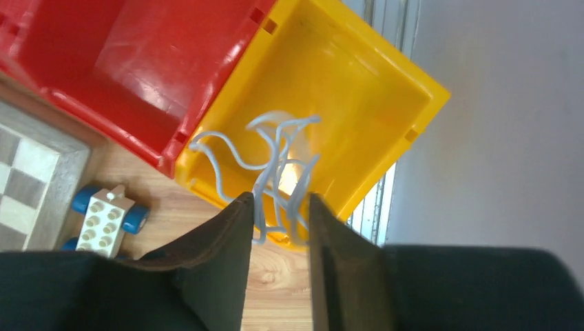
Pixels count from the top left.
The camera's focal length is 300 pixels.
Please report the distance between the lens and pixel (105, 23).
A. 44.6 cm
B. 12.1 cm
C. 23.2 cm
C
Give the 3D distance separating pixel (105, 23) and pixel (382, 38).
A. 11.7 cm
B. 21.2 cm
B
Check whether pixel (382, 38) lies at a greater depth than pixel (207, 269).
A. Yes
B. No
A
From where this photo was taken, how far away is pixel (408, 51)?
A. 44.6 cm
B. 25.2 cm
B
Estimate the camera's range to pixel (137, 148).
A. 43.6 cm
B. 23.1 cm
B
